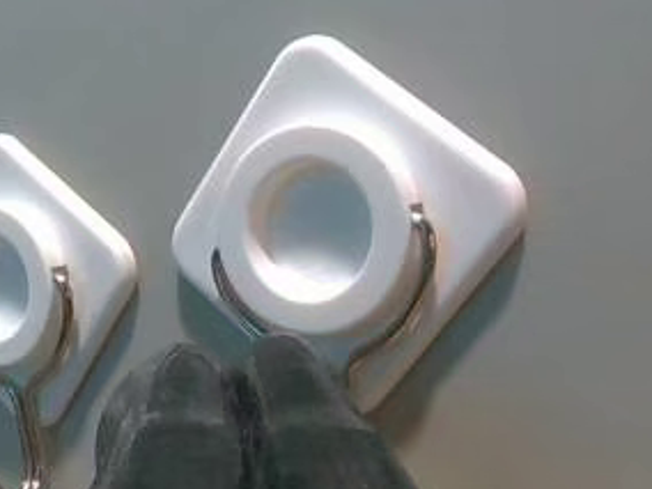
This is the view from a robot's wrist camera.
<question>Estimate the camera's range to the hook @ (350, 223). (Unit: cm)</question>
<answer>12.9</answer>
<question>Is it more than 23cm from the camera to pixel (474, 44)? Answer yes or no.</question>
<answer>No</answer>
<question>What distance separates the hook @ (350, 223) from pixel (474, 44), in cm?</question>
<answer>2.7</answer>
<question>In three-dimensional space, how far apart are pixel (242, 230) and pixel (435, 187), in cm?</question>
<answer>2.7</answer>
